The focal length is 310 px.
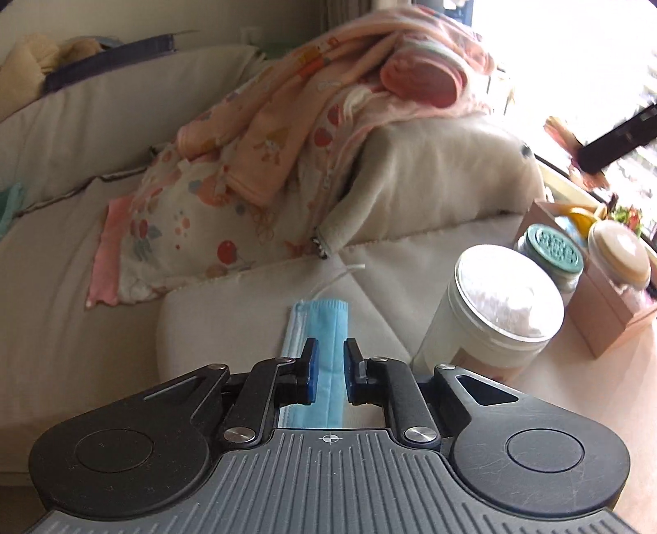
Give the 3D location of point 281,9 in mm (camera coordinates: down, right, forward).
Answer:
(-864, -158, 729)

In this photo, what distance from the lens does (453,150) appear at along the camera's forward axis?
285 mm

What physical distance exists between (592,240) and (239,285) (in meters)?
0.387

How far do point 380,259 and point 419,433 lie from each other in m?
0.259

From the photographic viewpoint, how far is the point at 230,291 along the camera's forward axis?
274 millimetres

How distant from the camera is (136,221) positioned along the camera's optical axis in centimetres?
36.2

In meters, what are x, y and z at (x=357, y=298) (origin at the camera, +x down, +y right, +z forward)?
(0.024, 0.025, 0.276)

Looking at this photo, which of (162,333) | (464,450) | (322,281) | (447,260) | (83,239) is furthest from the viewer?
(83,239)

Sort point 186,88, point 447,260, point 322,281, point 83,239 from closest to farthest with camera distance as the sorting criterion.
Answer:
point 322,281 < point 447,260 < point 83,239 < point 186,88

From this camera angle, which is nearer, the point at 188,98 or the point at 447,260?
the point at 447,260

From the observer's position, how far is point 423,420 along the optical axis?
0.208ft

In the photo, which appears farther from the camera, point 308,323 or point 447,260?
point 447,260

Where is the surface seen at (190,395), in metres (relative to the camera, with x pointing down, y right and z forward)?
(0.034, -0.039, 0.074)

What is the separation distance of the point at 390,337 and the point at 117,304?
33.8 centimetres

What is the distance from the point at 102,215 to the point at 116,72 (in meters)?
0.384

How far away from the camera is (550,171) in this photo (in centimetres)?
165.0

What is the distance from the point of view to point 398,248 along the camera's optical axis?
0.326m

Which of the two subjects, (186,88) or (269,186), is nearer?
(269,186)

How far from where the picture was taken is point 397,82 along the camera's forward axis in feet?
0.874

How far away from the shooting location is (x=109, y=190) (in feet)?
1.743

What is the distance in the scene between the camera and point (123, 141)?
58.0 centimetres

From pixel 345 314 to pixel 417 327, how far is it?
0.211 feet

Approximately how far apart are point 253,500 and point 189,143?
0.467 metres
